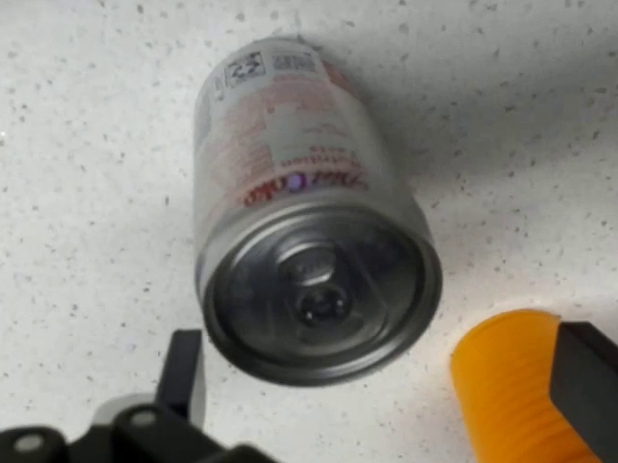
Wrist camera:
How wide is the can from the gripper's point of view? No need to be exact. Reply in plain English.
Answer: About 2 in.
Which is closer: the orange cup, the can? Reply in plain English.
Answer: Looks like the can.
